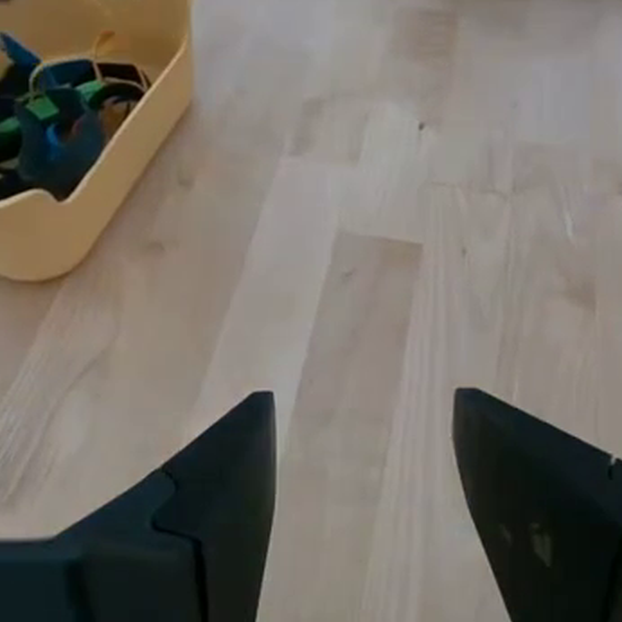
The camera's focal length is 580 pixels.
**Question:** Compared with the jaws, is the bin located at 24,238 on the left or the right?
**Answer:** Left

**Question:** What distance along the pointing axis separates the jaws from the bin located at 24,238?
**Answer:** About 0.169 m

